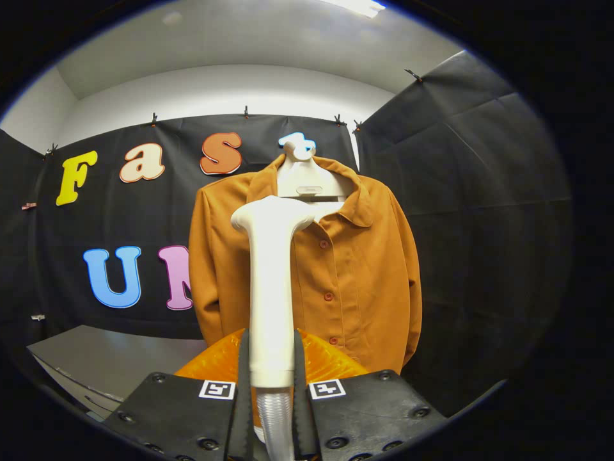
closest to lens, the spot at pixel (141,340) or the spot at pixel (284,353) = spot at pixel (284,353)
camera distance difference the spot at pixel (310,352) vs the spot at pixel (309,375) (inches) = 0.9
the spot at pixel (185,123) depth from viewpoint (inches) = 30.8
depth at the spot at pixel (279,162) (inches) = 14.9
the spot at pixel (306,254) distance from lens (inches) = 12.9
